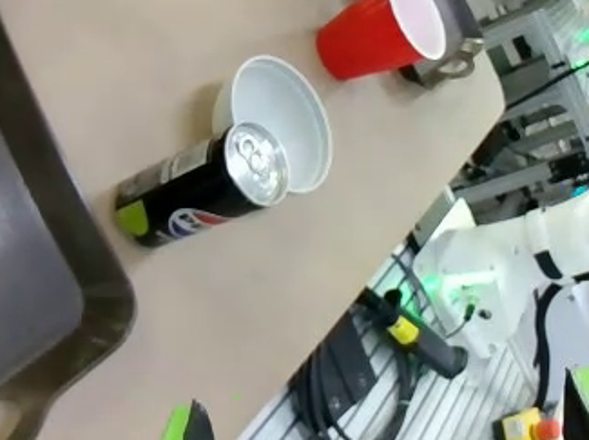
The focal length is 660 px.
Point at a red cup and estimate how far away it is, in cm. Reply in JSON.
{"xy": [390, 29], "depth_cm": 59.8}
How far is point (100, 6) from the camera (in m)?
0.463
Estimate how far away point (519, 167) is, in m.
2.750
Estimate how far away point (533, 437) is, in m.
1.011
